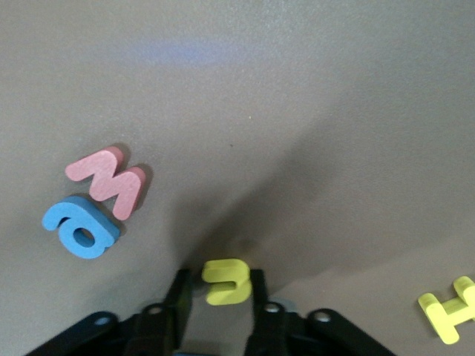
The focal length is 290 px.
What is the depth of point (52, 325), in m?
0.17
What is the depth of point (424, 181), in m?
0.14
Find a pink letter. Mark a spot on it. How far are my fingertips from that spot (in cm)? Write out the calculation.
Where the fingertips would meet: pixel (220, 283), depth ≈ 16.4 cm
Pink letter: pixel (102, 163), depth ≈ 13.0 cm
Ahead = object depth − fingertip depth = 13.0 − 16.4 = -3.4 cm
Right of the fingertips ≈ -5.1 cm
Down from the fingertips ≈ -6.7 cm
Straight-line distance = √(ahead² + right² + down²) = √((-3.4)² + (-5.1)² + (-6.7)²) = 9.1 cm
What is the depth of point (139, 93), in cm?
12.7
